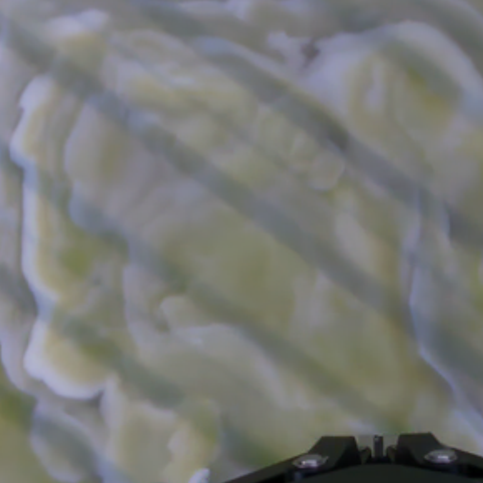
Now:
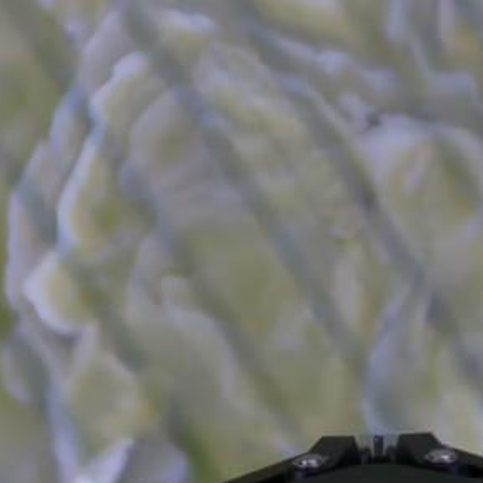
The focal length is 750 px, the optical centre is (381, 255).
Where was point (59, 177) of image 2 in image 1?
[13, 240]
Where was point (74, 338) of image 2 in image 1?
[98, 399]
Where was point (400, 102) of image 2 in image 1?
[332, 20]
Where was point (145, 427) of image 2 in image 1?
[209, 461]
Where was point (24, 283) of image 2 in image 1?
[24, 363]
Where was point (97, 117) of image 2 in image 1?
[24, 161]
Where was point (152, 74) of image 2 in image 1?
[62, 94]
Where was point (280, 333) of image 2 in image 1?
[304, 313]
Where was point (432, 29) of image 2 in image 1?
out of view
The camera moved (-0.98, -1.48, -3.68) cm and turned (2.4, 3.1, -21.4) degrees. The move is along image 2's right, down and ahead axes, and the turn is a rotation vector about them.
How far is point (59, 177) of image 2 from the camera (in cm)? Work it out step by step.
In image 1: (13, 240)
Lens distortion: small
Corrected for the turn = (13, 240) rotated by (-2.4, -3.1, 21.4) degrees = (-10, 127)
Disparity in x = -10 - 59 = -69 px
Pixels from centre = -10 - 381 = -391 px
Depth = (focal length · move right - pixels from centre · move ahead) / disparity = (750 · (-0.98) - (-391) · (-3.68)) / (-69) = (-735 - 1438.88) / (-69) = -2173.88 / (-69) = 31.5 cm
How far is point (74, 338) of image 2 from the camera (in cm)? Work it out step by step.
In image 1: (98, 399)
Lens distortion: small
Corrected for the turn = (98, 399) rotated by (-2.4, -3.1, 21.4) degrees = (9, 310)
Disparity in x = 9 - 74 = -65 px
Pixels from centre = 9 - 381 = -372 px
Depth = (focal length · move right - pixels from centre · move ahead) / disparity = (750 · (-0.98) - (-372) · (-3.68)) / (-65) = (-735 - 1368.96) / (-65) = -2103.96 / (-65) = 32.4 cm
